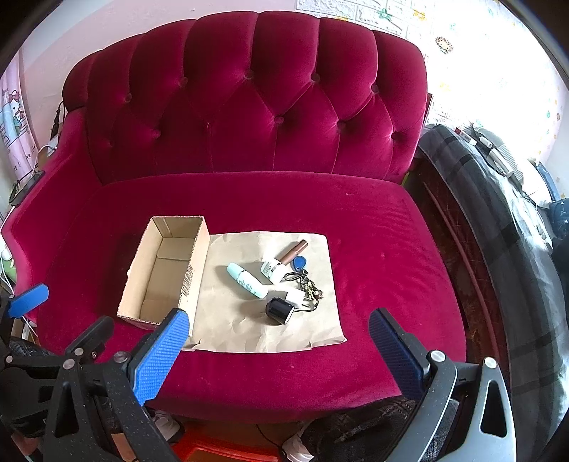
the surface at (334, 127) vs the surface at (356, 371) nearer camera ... The surface at (356, 371)
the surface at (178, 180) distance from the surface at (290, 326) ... 494 mm
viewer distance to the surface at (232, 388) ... 283 mm
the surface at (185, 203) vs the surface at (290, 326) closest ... The surface at (290, 326)
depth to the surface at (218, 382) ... 286 mm
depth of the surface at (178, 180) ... 564 mm
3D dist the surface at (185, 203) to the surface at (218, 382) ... 418 mm
